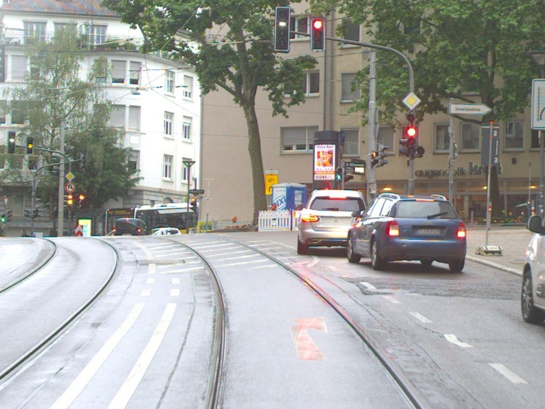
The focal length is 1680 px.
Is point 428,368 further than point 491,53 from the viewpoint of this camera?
No

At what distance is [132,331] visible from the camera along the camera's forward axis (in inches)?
676

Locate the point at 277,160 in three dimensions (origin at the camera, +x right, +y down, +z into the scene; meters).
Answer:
(0.24, -2.06, 79.67)

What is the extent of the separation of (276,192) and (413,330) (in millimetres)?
61640

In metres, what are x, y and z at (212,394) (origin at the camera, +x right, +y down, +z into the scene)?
(-0.44, 1.37, 12.21)

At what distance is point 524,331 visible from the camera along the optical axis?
59.9 feet

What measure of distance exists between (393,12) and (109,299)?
56.2 metres

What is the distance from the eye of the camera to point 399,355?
588 inches

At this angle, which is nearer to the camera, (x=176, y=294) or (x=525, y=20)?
(x=176, y=294)

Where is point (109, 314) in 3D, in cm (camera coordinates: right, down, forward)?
(-185, 125, 1921)

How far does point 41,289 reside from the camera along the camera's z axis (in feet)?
78.1

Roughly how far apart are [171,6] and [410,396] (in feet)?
215

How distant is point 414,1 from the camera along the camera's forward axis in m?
75.4

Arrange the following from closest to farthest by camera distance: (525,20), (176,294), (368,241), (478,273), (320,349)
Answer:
1. (320,349)
2. (176,294)
3. (478,273)
4. (368,241)
5. (525,20)

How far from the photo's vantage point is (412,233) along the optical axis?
3082 cm

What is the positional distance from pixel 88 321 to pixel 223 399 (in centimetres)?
674

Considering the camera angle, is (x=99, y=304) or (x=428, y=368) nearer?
(x=428, y=368)

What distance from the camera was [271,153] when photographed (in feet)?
261

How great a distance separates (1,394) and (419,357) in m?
4.17

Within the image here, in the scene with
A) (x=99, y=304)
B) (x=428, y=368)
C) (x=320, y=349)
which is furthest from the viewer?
(x=99, y=304)

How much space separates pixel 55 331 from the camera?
17.2 m

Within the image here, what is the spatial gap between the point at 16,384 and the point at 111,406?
1.37 metres

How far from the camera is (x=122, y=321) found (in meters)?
18.4
